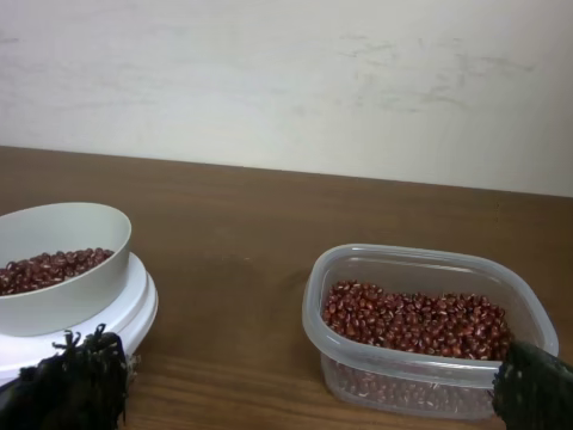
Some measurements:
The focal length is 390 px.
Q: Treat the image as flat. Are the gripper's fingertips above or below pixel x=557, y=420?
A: In the image, the gripper's fingertips are above pixel x=557, y=420.
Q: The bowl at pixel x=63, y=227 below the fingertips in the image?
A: No.
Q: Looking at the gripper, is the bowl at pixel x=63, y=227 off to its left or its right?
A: left
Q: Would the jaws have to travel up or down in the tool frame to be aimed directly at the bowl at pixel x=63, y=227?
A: You'd move down.
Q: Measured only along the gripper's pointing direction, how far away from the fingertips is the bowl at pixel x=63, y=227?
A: Around 22.0 centimetres to go.
